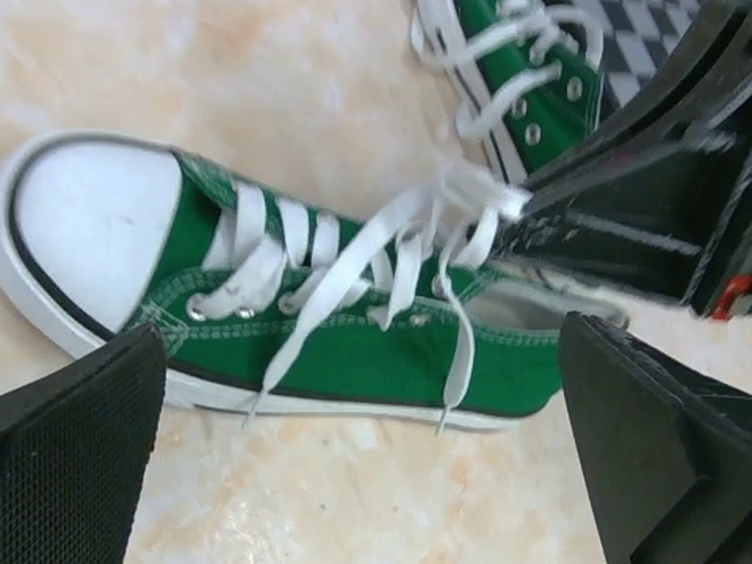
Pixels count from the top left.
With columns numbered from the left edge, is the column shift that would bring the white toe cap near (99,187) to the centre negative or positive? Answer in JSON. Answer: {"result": "positive"}
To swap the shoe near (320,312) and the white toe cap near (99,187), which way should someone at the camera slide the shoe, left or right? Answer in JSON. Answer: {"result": "left"}
